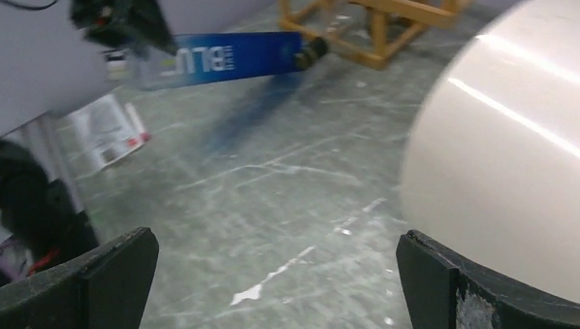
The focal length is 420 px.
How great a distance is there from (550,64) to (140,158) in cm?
54.4

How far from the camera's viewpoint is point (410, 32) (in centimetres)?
68.4

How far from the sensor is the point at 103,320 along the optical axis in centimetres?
10.6

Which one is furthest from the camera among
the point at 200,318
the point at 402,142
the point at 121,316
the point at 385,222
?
the point at 402,142

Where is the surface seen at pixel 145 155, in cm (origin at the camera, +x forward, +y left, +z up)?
(63.6, 21.7, 1.3)

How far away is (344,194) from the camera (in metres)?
0.514

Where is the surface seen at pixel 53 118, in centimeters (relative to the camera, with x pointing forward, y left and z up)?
(75.7, 42.3, 8.1)

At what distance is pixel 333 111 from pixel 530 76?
1.244ft

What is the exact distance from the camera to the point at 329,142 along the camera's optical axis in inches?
22.73

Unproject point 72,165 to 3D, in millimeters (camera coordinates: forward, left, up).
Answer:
(657, 340, -2)

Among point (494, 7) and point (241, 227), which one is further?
point (494, 7)

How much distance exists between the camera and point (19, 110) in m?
0.735

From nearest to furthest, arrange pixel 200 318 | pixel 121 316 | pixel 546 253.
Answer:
pixel 121 316, pixel 546 253, pixel 200 318

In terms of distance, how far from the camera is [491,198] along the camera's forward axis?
0.255 meters

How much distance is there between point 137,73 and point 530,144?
0.402m

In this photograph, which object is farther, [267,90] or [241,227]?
[267,90]

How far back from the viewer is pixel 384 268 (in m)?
0.442

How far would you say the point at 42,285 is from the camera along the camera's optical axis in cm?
9.0

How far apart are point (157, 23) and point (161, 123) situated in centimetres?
23.8

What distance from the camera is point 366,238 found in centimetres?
47.0

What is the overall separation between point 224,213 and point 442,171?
1.043ft

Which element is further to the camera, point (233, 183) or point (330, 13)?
point (330, 13)

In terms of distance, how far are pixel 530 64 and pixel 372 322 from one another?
273 mm
